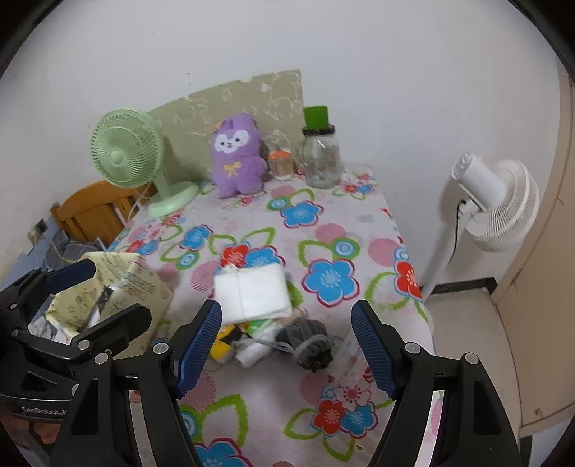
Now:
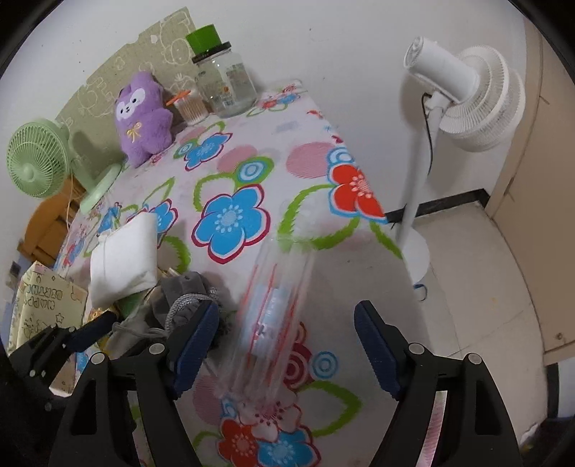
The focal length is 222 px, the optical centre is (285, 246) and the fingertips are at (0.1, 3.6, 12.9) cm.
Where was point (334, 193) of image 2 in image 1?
[397, 279]
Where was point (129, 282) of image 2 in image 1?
[269, 312]
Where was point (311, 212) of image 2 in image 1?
[383, 288]
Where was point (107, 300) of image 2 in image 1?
[242, 319]
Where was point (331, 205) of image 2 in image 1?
[395, 286]
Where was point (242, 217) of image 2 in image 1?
[341, 280]
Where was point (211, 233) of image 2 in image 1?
[317, 285]
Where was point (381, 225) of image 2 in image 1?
[420, 303]
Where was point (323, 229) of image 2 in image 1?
[389, 300]
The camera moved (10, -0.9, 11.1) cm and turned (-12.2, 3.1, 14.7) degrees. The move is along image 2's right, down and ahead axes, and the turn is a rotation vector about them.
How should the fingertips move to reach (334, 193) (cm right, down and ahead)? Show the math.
Match in image 1: (397, 279)
Lens distortion: too large to triangulate
Estimated depth ≈ 17.8 cm
Right of the camera ≈ 4.1 cm
Down from the camera ≈ -4.4 cm
From the fingertips = (right, down, depth) − fingertips = (4.1, -4.4, 17.8) − (0.1, 3.6, 12.9) = (4.0, -8.0, 4.9) cm
Between the fingers? no
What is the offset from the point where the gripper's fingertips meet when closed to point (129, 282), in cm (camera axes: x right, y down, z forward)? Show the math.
Match in image 1: (269, 312)
Lens distortion: too large to triangulate
Estimated depth ≈ 14.3 cm
Right of the camera ≈ -12.4 cm
Down from the camera ≈ 2.9 cm
From the fingertips = (right, down, depth) − fingertips = (-12.4, 2.9, 14.3) − (0.1, 3.6, 12.9) = (-12.5, -0.7, 1.4) cm
Between the fingers? no
